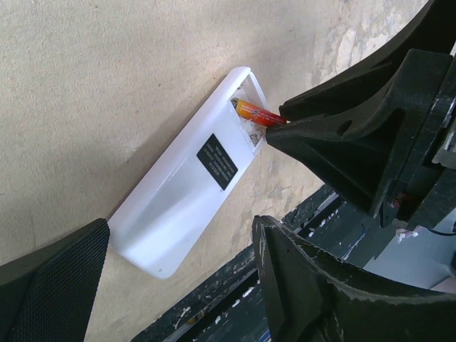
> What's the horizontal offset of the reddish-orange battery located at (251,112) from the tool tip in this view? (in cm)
The left/right displacement of the reddish-orange battery located at (251,112) relative to the tool tip is 4.0 centimetres to the right.
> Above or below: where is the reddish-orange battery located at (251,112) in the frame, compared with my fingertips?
In the frame, the reddish-orange battery located at (251,112) is above the fingertips.
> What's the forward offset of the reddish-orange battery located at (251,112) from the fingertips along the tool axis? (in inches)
Ignoring sideways offset, the reddish-orange battery located at (251,112) is ahead of the fingertips along the gripper's pointing direction by 3.1 inches.
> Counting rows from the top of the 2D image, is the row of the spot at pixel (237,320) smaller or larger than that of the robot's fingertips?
The row number is larger for the spot at pixel (237,320).
